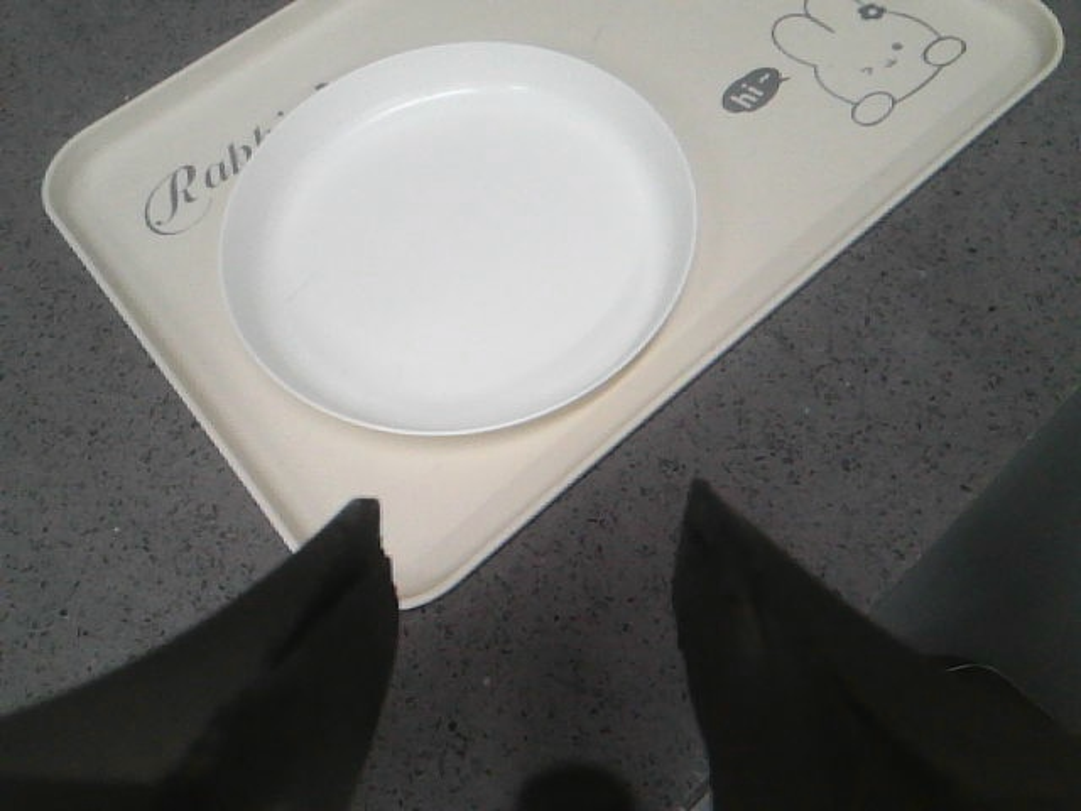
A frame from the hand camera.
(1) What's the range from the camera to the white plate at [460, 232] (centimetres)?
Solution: 33.8
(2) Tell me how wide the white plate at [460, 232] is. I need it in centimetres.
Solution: 18.4
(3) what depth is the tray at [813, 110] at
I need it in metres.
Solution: 0.353
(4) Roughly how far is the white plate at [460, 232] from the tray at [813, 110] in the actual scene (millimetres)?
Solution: 158
